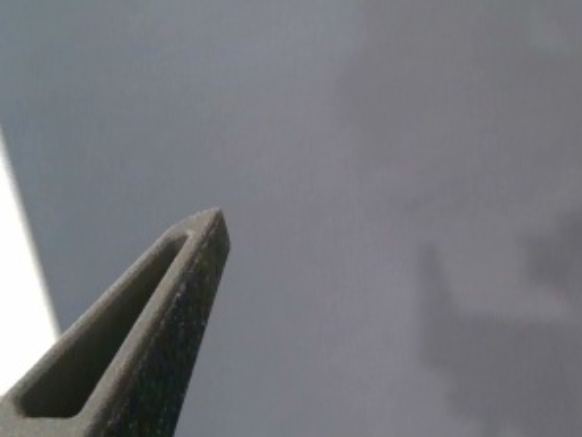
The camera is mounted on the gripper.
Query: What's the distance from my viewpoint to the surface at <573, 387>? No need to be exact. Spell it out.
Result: twenty-seven centimetres
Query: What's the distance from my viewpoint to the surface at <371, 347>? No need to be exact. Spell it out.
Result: thirty-one centimetres
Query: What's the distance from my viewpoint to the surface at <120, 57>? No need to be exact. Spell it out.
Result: thirty-six centimetres
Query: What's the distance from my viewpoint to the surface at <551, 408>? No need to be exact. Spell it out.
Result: twenty-seven centimetres
